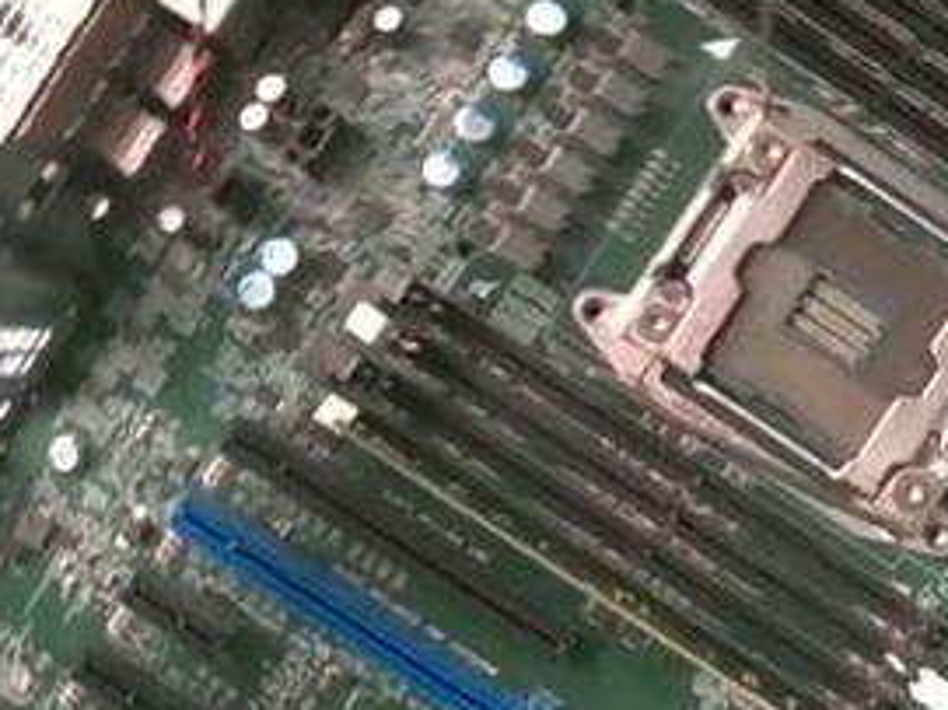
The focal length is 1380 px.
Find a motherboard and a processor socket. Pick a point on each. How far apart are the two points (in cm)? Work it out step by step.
Motherboard: pixel (676, 323), depth: about 31.4 cm
Processor socket: pixel (830, 323), depth: about 31.9 cm
Gap in the image plane: about 3.6 cm
Depth gap = 31.9 - 31.4 = 0.5 cm
Straight-line distance = sqrt(gap in the image plane^2 + depth gap^2) = sqrt(3.6^2 + 0.5^2) = 3.6 cm
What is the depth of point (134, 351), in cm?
31.6
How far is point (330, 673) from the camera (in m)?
0.319
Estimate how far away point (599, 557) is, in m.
0.319
